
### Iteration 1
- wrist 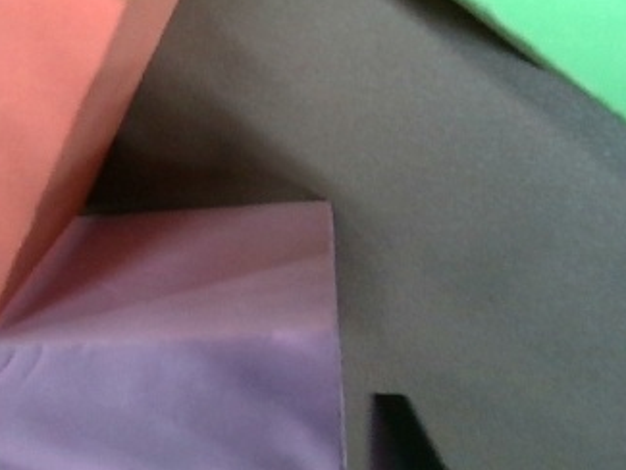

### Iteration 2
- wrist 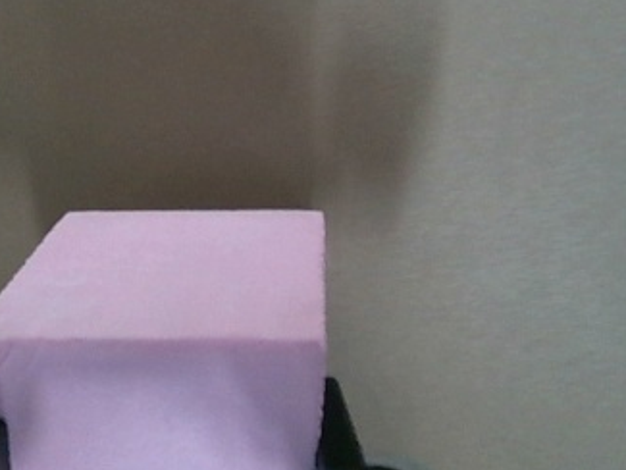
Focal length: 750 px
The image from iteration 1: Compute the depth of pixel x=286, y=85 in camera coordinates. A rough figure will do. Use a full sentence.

The range from the camera to pixel x=286, y=85 is 16 centimetres.

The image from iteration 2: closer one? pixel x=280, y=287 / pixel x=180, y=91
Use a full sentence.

Out of pixel x=280, y=287 and pixel x=180, y=91, closest to the camera is pixel x=280, y=287.

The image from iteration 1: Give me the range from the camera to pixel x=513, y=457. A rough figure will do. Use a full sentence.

The camera is separated from pixel x=513, y=457 by 20 centimetres.

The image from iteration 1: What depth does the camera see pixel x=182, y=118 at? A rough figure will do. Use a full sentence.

Pixel x=182, y=118 lies at roughly 17 centimetres from the camera.

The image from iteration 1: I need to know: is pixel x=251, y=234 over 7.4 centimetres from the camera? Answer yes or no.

yes

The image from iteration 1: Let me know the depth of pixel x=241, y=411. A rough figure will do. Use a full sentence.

Looking through the camera, pixel x=241, y=411 is about 12 centimetres away.

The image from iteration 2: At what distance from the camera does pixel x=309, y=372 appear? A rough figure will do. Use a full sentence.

Pixel x=309, y=372 is at a depth of 13 centimetres.

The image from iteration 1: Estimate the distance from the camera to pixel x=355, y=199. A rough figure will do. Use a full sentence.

By my estimate, pixel x=355, y=199 is 17 centimetres from the camera.

